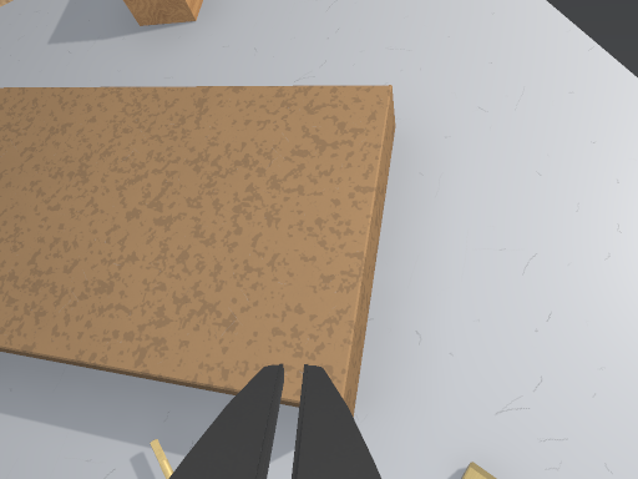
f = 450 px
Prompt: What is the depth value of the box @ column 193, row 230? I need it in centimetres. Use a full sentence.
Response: From where the picture was taken, the box @ column 193, row 230 is about 20.9 cm away.

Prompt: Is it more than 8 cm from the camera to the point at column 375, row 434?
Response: Yes.

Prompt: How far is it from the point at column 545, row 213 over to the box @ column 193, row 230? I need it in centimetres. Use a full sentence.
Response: The distance from the point at column 545, row 213 to the box @ column 193, row 230 is 16.4 cm.

